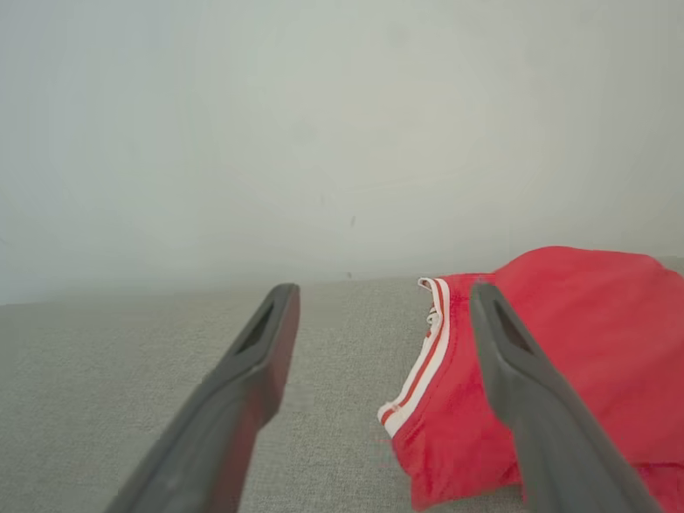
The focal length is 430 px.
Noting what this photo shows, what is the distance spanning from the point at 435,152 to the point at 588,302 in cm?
27.7

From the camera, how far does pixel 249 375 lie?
3.31 inches

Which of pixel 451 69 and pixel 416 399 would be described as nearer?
pixel 416 399

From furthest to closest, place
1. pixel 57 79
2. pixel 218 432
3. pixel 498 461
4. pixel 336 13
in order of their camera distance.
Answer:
pixel 57 79 → pixel 336 13 → pixel 498 461 → pixel 218 432

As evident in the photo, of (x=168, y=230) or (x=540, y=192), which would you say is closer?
(x=540, y=192)

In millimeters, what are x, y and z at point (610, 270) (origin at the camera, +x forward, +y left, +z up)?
(270, -180, -10)

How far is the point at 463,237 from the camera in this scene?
1.749 ft

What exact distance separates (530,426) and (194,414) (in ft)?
0.18

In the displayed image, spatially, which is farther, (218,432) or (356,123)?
(356,123)

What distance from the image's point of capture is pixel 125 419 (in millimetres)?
339

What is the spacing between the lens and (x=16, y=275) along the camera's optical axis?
30.22 inches

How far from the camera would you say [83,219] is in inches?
26.06

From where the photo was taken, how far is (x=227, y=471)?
0.236ft

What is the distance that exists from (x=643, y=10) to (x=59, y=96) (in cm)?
65.4

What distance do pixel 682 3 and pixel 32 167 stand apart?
2.600 feet

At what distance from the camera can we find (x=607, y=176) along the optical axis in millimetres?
446

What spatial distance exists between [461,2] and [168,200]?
1.439 ft

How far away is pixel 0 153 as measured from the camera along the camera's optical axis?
24.74 inches

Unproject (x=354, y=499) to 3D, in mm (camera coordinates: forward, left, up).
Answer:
(250, -7, -140)

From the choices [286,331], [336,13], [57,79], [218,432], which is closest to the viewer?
[218,432]

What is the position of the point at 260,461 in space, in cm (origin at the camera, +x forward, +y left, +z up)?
(28.2, 5.1, -13.0)

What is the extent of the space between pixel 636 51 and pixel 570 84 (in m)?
0.07

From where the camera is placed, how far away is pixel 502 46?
15.97 inches
